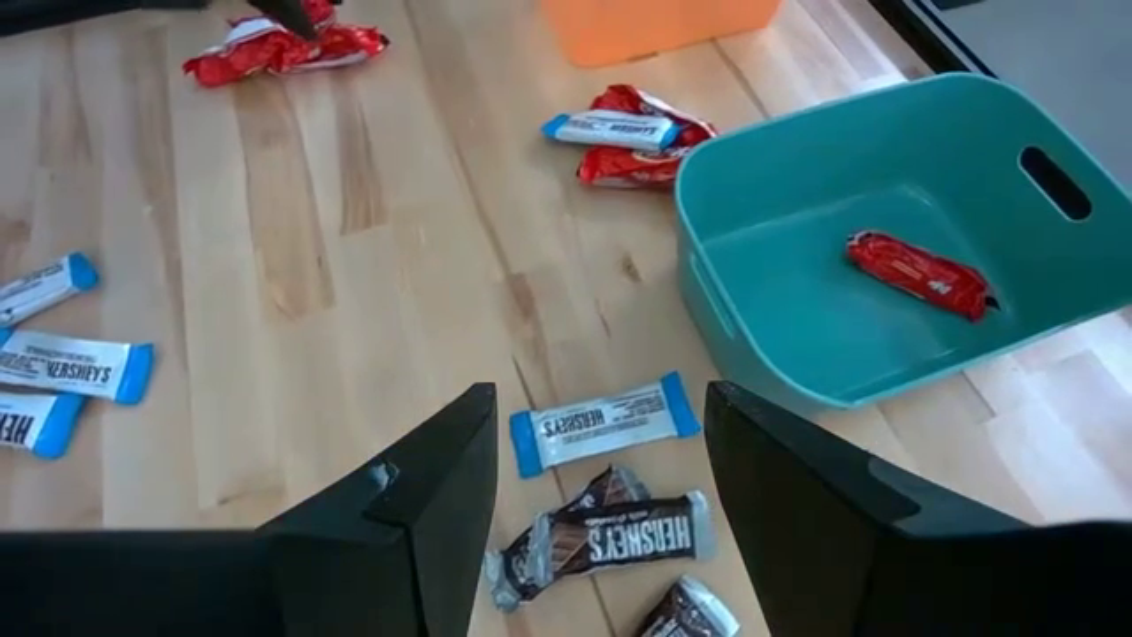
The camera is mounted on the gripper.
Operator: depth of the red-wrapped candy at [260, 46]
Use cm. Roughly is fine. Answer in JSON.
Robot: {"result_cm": 40}
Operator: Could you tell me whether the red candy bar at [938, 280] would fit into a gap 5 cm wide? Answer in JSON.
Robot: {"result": true}
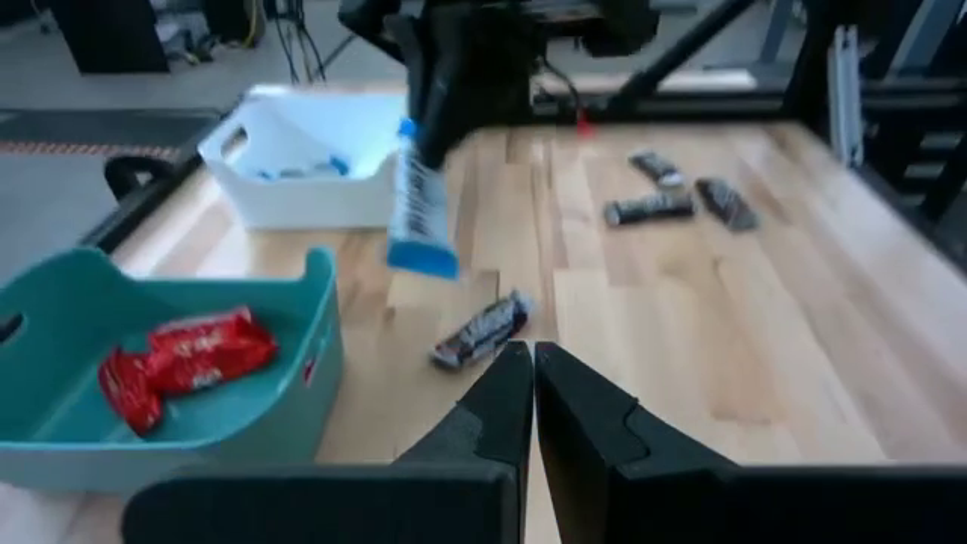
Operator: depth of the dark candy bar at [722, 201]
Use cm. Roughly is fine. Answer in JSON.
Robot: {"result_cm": 45}
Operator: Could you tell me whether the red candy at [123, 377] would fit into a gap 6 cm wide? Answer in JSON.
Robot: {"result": true}
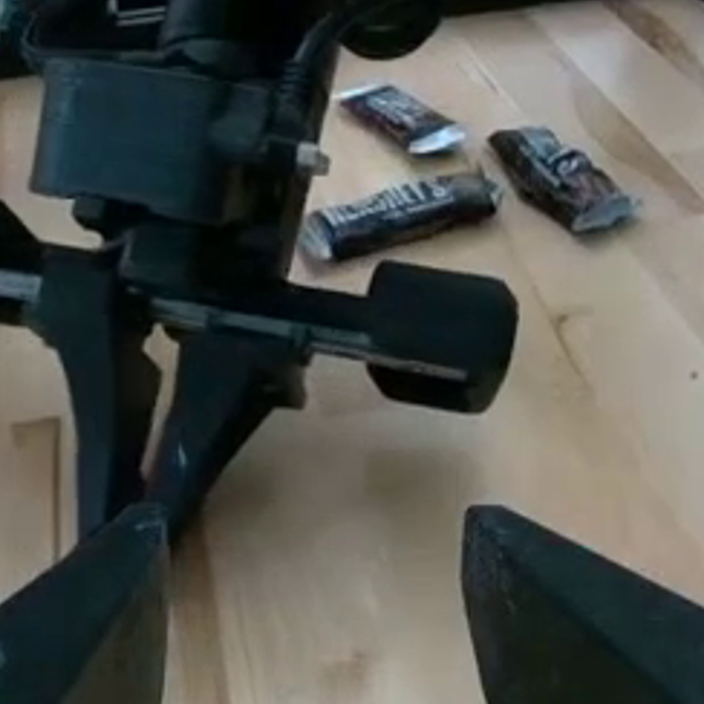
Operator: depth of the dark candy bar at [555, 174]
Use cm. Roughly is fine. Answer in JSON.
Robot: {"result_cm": 38}
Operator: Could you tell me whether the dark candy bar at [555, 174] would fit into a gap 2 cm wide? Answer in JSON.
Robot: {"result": false}
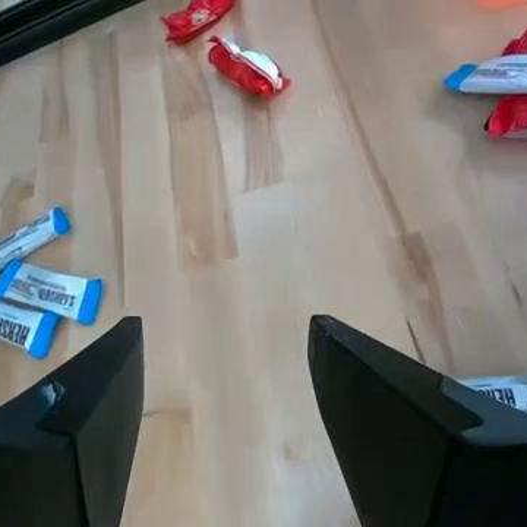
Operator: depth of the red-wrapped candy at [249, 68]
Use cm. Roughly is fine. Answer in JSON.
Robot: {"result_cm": 36}
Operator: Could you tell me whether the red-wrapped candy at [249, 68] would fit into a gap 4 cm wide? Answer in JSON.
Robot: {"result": true}
